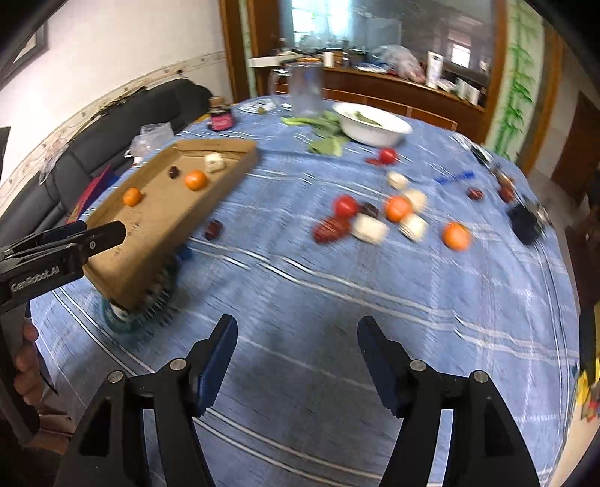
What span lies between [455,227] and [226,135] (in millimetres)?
467

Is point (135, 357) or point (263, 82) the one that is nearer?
point (135, 357)

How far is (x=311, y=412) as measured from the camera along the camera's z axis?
0.476ft

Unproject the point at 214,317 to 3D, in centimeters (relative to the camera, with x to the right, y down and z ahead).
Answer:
(-7.4, 5.4, 19.6)

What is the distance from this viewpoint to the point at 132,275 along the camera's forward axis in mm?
186

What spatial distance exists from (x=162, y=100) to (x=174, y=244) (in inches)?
49.28

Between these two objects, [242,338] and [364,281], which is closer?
[242,338]

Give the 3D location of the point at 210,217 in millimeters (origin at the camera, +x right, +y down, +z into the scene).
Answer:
(-111, -53, 280)

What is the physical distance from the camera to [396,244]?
0.241m

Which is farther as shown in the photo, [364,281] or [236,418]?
[364,281]

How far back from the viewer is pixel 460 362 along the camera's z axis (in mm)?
154

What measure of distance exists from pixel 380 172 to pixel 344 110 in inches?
7.06

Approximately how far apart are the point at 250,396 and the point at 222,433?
4.1cm

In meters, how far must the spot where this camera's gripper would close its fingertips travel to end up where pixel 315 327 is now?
0.067

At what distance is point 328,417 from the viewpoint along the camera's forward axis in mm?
142

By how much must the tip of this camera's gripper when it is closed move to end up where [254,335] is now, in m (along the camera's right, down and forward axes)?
(-0.037, 0.029, 0.057)

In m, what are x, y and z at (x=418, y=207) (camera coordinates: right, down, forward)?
(0.151, -0.063, 0.251)

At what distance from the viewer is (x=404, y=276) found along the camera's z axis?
0.215 meters

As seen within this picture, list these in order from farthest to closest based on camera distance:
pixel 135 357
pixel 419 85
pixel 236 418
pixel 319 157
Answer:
pixel 419 85, pixel 319 157, pixel 135 357, pixel 236 418

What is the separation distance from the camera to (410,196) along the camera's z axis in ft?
0.825

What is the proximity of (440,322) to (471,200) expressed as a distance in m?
0.241

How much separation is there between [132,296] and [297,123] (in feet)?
1.507

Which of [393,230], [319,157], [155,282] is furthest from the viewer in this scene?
[319,157]

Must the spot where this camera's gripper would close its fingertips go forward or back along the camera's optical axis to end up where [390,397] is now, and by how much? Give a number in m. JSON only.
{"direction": "back", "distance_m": 0.064}

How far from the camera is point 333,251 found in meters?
0.238

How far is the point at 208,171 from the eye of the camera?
33.7 cm

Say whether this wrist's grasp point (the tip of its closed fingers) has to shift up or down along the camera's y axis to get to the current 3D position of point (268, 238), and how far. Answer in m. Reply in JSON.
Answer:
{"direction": "up", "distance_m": 0.058}
